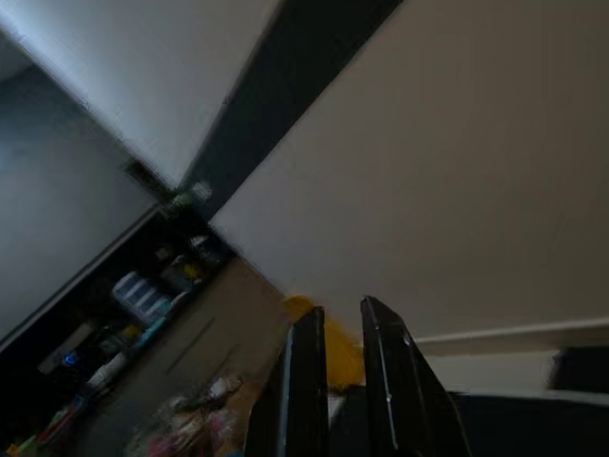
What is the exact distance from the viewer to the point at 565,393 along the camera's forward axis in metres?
0.95

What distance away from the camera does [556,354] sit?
1.03 m

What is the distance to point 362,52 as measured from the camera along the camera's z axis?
2.722ft

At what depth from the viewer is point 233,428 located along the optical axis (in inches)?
58.91

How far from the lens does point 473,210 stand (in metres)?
0.97

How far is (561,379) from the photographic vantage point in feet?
3.21

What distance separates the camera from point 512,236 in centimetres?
96.2

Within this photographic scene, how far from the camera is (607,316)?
97.2 cm

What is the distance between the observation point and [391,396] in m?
0.08
